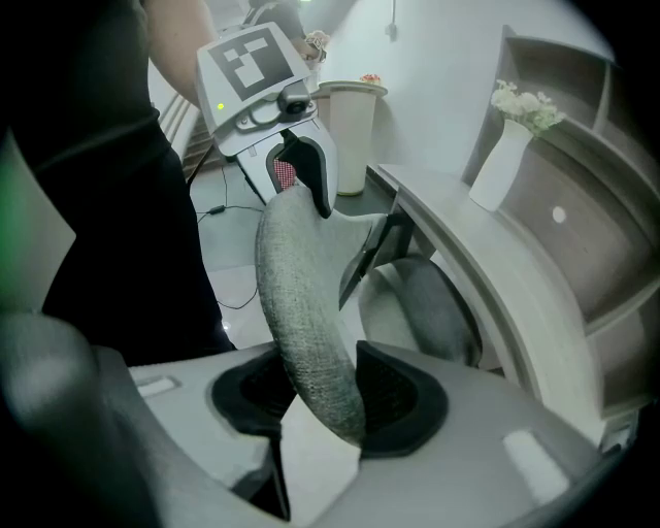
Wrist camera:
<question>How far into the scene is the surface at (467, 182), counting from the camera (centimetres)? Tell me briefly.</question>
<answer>The range from the camera to the surface at (467, 182) is 40.9 centimetres.</answer>
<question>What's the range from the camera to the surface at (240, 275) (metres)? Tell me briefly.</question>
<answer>The surface at (240, 275) appears at a camera distance of 0.954 metres.</answer>
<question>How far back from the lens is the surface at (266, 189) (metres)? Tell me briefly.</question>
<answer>The range from the camera to the surface at (266, 189) is 0.135 metres.</answer>
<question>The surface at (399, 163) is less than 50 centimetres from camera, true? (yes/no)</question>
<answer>No</answer>
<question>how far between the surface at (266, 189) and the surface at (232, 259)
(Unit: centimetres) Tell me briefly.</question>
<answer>Between the surface at (266, 189) and the surface at (232, 259), the distance is 100.4 centimetres.</answer>
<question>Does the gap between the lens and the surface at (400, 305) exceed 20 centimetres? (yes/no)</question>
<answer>Yes</answer>
